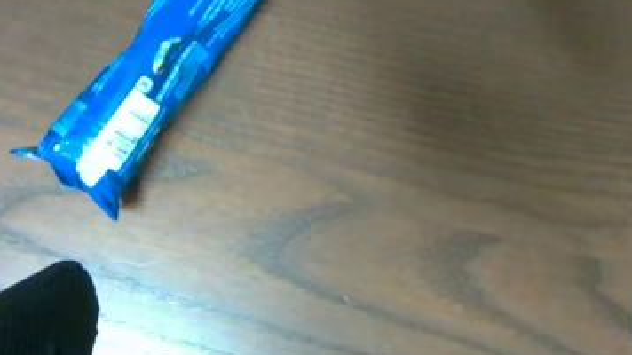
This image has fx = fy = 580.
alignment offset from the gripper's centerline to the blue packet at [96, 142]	left: 4.9 inches; down: 2.3 inches
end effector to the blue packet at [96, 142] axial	6.3 inches
